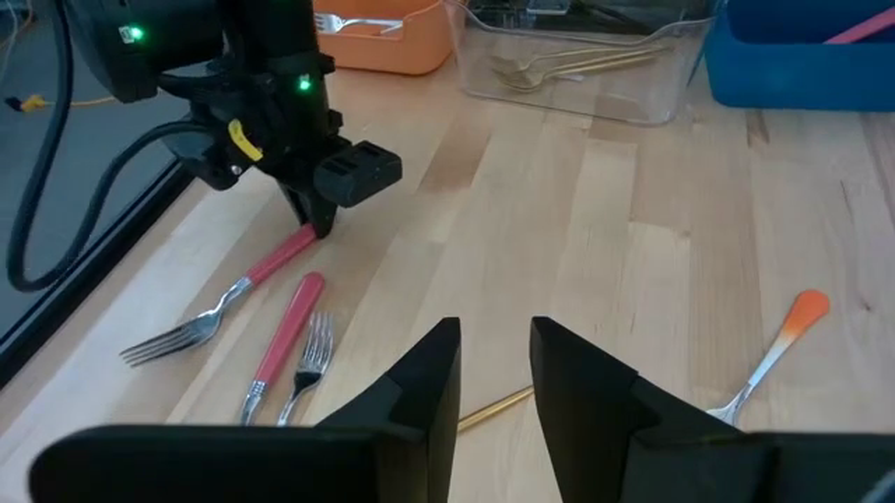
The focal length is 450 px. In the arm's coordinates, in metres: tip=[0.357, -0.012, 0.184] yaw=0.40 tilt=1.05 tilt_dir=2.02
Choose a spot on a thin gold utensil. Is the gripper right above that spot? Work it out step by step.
Thin gold utensil: pixel (488, 410)
Where the gripper would land: below the image
Error right in the image ≈ -0.003 m
Error up in the image ≈ 0.054 m
Image right, in the arm's axes = (cos(yaw), sin(yaw)) = (cos(0.40), sin(0.40)) = (0.921, 0.389)
Image up, in the arm's axes = (-sin(yaw), cos(yaw)) = (-0.389, 0.921)
Move = error right × image right + error up × image up = -0.003 × (0.921, 0.389) + 0.054 × (-0.389, 0.921) = (-0.024, 0.049) m
Goal = tip + move = (0.357, -0.012) + (-0.024, 0.049) = (0.333, 0.037) m
Distance to move = √((-0.024)² + 0.049²) = 0.055 m
Lined up (within 0.02 m)? 0.055 ≥ 0.02, so no
